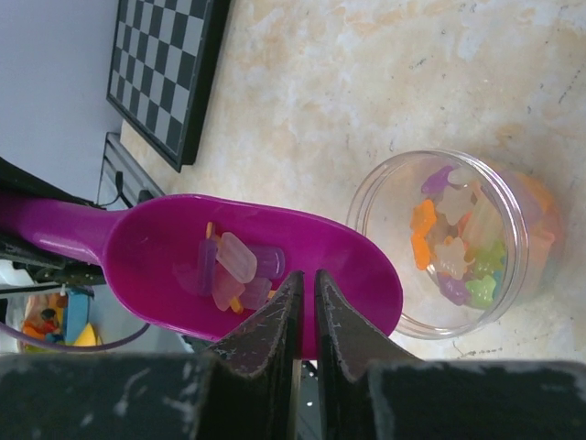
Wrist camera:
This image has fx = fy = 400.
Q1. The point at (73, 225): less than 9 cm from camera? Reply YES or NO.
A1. NO

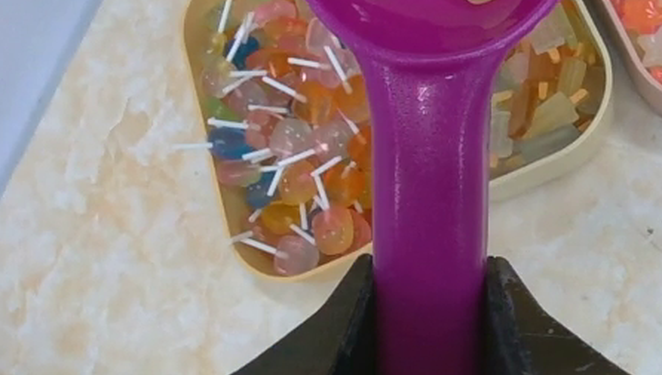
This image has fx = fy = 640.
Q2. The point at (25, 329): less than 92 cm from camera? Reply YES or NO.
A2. YES

